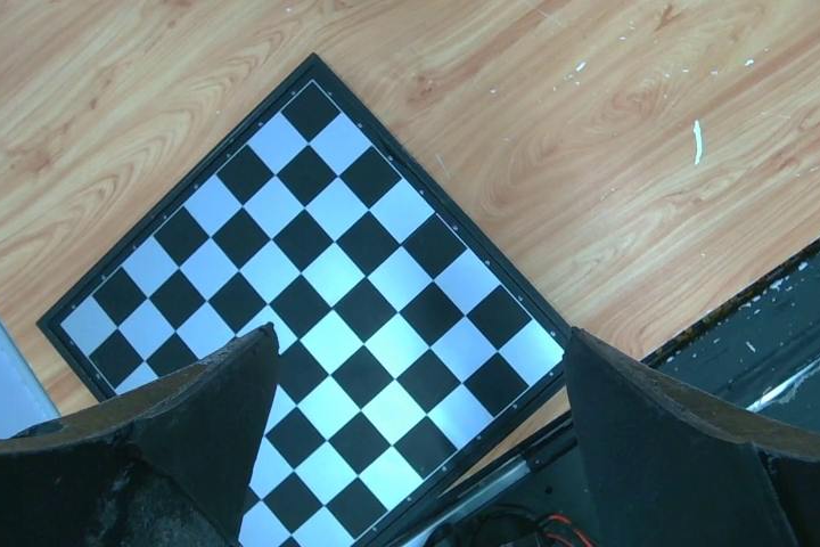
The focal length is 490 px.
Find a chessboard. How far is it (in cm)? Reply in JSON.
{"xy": [322, 262], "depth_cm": 37.7}
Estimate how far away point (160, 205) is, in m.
0.39
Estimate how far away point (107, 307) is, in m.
0.39
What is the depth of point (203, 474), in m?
0.10
